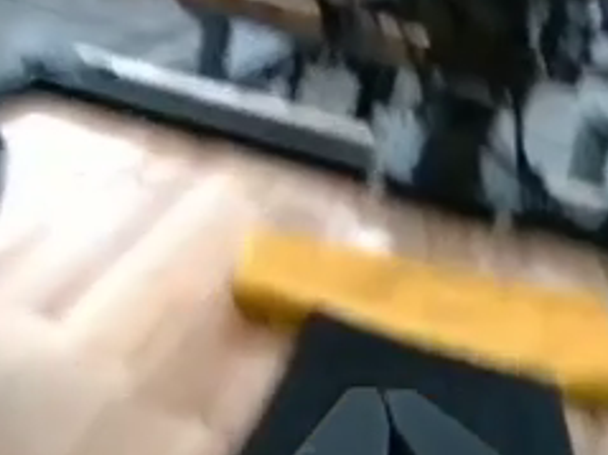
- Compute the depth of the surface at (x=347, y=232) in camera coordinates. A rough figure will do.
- 60 centimeters
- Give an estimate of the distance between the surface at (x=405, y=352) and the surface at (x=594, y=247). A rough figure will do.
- 34 centimeters
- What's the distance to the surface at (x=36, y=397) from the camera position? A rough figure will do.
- 34 centimeters
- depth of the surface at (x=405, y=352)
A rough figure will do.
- 42 centimeters
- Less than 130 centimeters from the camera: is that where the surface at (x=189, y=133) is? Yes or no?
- Yes
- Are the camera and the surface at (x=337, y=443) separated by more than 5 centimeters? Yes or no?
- Yes
